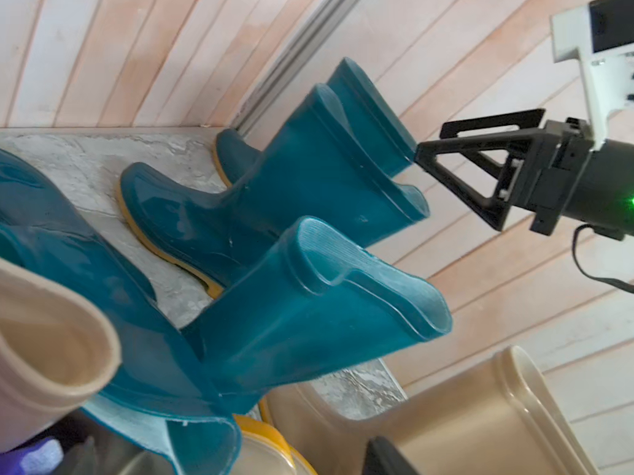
what depth is the surface at 512,339 at
Tell me briefly.
Answer: Somewhere near 75.1cm.
is the surface at 150,436 further away than 40cm from cam
True or false?
Answer: False
between the surface at 350,27 and the surface at 131,3 which is further from camera
Answer in a sentence.
Answer: That's the surface at 350,27.
